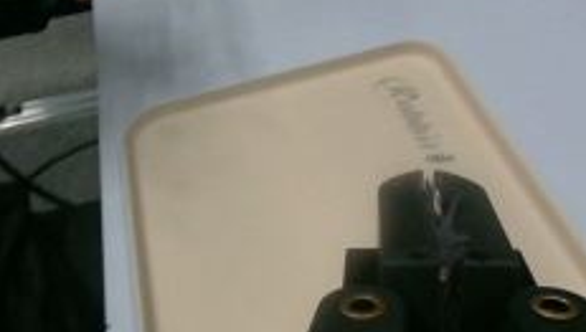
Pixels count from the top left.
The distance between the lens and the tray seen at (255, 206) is 384mm.
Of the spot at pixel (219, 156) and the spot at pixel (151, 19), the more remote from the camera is the spot at pixel (151, 19).
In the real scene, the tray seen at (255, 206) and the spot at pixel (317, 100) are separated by 112mm, point to point.
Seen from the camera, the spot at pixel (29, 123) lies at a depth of 1466mm.
